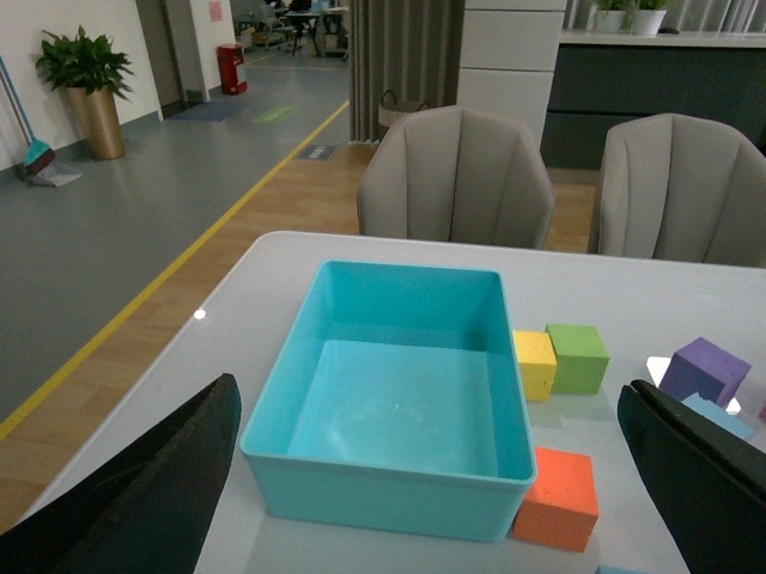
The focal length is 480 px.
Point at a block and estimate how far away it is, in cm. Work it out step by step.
Position in the image: (557, 517)
Opposite edges: (547, 545), (575, 454)
Size in the image = √((575 - 547)² + (545 - 454)²) = 95 px
Physical size ≈ 8.3 cm
Depth = focal length × physical size / size in the image = 480 × 8.3 / 95 = 41.9 cm
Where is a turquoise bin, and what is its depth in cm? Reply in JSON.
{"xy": [389, 423], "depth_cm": 54.1}
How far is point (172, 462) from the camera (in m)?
0.074
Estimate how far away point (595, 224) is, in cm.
104.1
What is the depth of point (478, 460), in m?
0.496
